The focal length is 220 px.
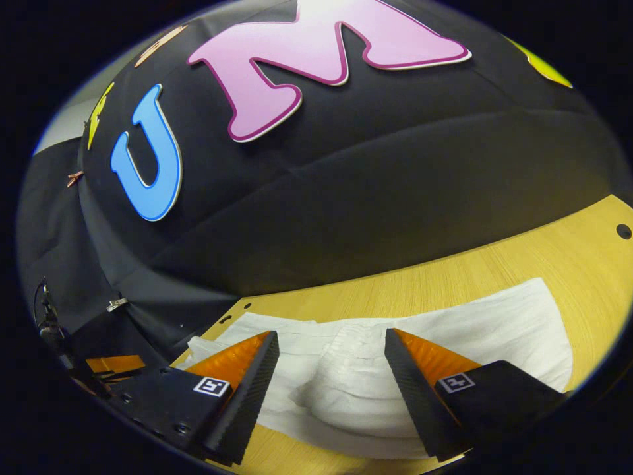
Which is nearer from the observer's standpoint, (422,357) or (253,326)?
(422,357)

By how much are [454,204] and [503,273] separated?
5.31 inches

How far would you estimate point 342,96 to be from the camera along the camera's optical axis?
20.1cm

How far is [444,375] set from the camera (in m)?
0.067

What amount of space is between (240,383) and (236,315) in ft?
1.611

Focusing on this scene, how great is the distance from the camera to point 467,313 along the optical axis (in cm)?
18.0

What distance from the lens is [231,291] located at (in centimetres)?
54.4

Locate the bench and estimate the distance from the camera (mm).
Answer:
(494, 264), 230 mm

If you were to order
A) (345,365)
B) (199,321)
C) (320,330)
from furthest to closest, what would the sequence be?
(199,321)
(320,330)
(345,365)

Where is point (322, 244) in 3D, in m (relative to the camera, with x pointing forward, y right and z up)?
(0.346, 0.010, -0.013)

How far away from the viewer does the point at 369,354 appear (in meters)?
0.207

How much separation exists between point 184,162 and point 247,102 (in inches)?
6.95

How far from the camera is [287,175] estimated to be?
0.283 m

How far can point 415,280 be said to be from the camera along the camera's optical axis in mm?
310

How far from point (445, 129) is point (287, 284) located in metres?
0.440

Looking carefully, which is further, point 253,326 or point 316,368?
point 253,326

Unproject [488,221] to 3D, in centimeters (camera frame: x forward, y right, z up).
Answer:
(23.5, 25.4, 2.8)

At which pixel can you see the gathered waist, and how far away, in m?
(355, 349), 0.225 m

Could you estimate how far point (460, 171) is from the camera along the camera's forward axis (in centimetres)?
21.1
